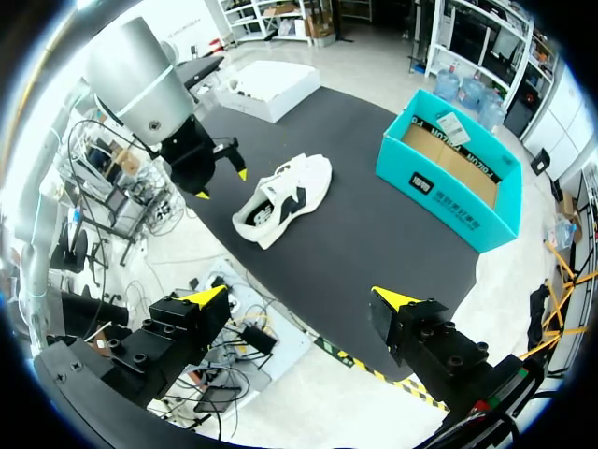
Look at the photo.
sensor-to-surface at (132, 200) distance = 137 cm
the surface at (459, 142) ↔ the surface at (173, 293) distance = 150 cm
the surface at (459, 142) depth = 45 cm
depth diff the surface at (172, 200) - the surface at (173, 293) = 71 cm
greater camera distance (the surface at (296, 193), the surface at (340, 145)) = The surface at (340, 145)
camera depth of the surface at (155, 191) = 162 cm
estimated 3D distance, the surface at (172, 200) to the surface at (296, 193) = 172 cm
